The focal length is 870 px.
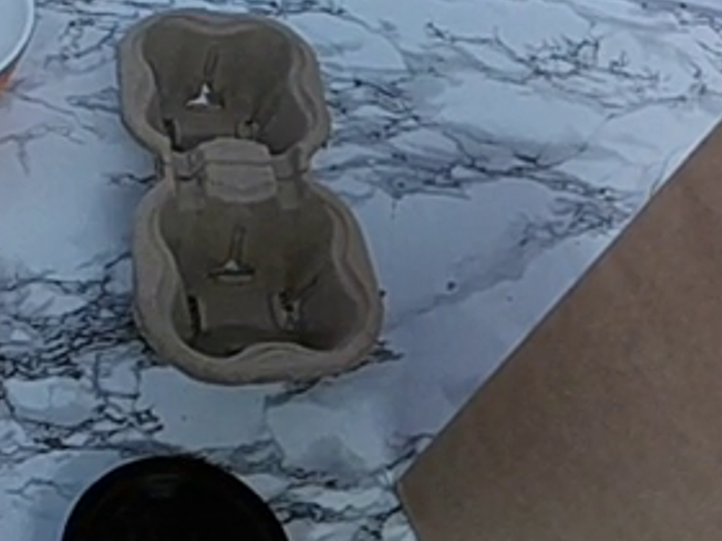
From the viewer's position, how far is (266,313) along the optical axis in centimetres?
40.8

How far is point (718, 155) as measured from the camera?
200mm

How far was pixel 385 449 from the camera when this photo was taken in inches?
15.40

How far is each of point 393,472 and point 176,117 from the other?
218mm

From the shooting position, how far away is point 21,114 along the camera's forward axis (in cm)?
43.3

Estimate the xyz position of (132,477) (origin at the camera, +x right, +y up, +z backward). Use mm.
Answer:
(-90, -79, -325)

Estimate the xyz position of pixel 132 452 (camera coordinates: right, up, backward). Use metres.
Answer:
(-0.097, -0.076, -0.355)

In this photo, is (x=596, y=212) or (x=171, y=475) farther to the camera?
(x=596, y=212)

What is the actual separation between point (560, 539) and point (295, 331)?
0.548 ft

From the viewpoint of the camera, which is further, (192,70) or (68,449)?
(192,70)

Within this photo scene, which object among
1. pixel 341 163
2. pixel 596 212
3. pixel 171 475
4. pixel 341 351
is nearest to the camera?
pixel 171 475

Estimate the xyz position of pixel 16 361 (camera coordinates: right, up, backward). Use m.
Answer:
(-0.150, -0.040, -0.360)

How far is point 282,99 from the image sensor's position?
0.45 metres

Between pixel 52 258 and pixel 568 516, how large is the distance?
25.7 cm

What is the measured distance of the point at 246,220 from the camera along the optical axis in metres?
0.40

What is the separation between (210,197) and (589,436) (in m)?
0.20

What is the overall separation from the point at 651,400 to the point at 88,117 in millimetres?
333

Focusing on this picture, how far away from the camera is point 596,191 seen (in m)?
0.54

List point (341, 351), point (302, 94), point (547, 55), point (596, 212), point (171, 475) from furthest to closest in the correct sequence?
point (547, 55), point (596, 212), point (302, 94), point (341, 351), point (171, 475)

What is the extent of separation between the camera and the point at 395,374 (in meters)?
0.42

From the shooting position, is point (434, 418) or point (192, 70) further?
point (192, 70)

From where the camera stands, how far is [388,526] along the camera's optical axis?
1.212ft

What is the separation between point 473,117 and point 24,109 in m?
0.27
